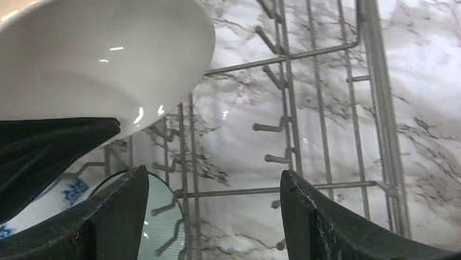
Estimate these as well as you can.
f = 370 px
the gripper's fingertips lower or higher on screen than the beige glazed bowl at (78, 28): lower
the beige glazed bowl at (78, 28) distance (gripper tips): 8.6 cm
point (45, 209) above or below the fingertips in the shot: below
